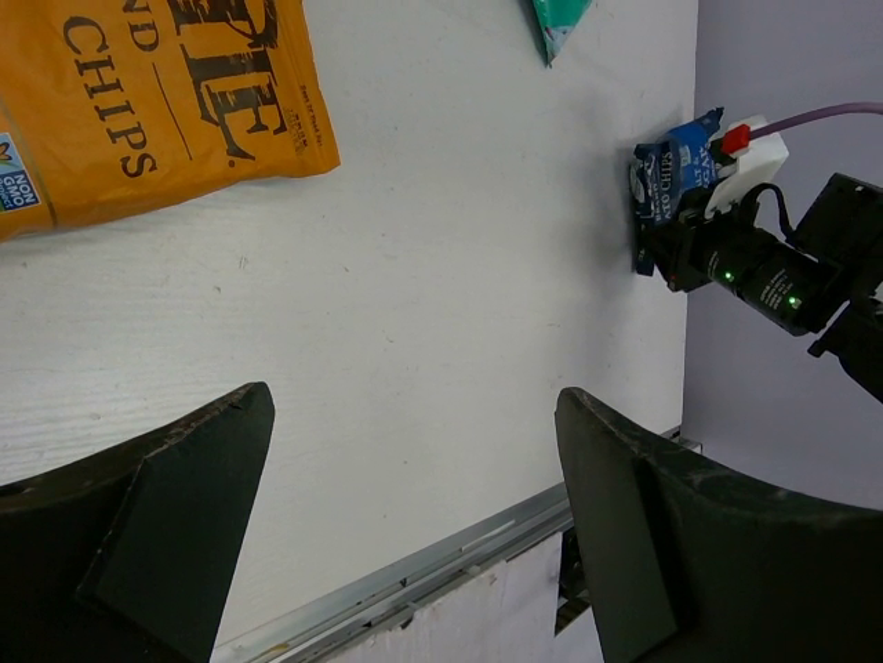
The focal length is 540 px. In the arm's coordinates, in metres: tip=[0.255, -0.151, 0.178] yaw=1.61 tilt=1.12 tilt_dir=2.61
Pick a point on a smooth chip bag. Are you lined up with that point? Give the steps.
Smooth chip bag: pixel (142, 104)
Where the gripper would land, going straight down: (171, 365)
Gap right in the picture ≈ -0.027 m
Gap up in the picture ≈ 0.104 m
Picture right, in the arm's axes = (cos(yaw), sin(yaw)) = (cos(1.61), sin(1.61)) = (-0.039, 0.999)
Picture up, in the arm's axes = (-sin(yaw), cos(yaw)) = (-0.999, -0.039)
Move = gap right × picture right + gap up × picture up = -0.027 × (-0.039, 0.999) + 0.104 × (-0.999, -0.039) = (-0.103, -0.031) m
New position = tip + move = (0.255, -0.151) + (-0.103, -0.031) = (0.152, -0.182) m
Distance to move = √((-0.103)² + (-0.031)²) = 0.108 m
Lined up (within 0.02 m)? 0.108 ≥ 0.02, so no
